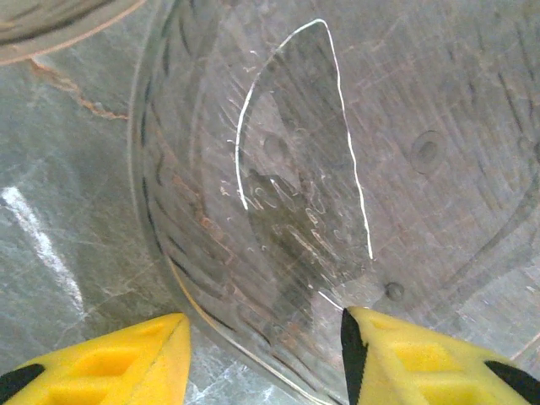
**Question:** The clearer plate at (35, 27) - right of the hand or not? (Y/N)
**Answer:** N.

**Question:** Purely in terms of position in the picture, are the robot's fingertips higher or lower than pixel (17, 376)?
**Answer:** Higher.

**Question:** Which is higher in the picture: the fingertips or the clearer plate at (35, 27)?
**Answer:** The clearer plate at (35, 27).

